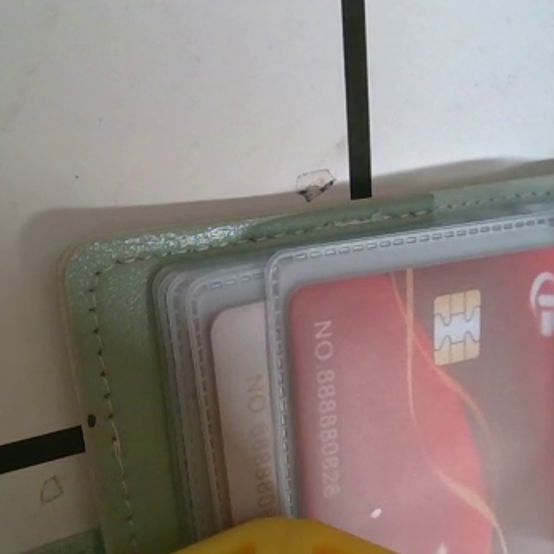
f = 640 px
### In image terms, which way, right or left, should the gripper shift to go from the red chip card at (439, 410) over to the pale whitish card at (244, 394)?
left

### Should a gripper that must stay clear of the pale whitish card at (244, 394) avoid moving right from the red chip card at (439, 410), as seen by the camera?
no

